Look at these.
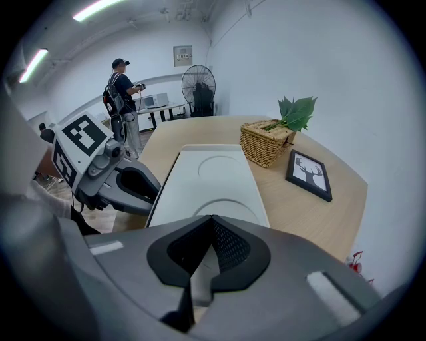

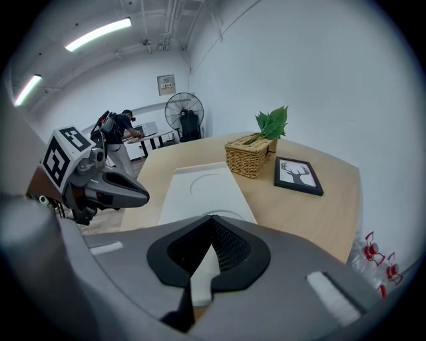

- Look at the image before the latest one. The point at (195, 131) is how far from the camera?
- 52.0 cm.
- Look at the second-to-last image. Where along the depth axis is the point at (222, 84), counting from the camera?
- 161.6 cm.
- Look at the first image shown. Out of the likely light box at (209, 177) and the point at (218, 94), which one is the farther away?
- The point at (218, 94).
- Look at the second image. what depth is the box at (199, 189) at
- 18.8 cm.
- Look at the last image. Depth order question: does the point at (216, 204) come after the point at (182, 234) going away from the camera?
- Yes.
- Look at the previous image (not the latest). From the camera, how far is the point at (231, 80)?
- 130.3 cm.
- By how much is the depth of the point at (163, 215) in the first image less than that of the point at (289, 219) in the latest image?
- 6.2 cm.
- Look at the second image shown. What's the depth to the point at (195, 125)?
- 227.0 cm.
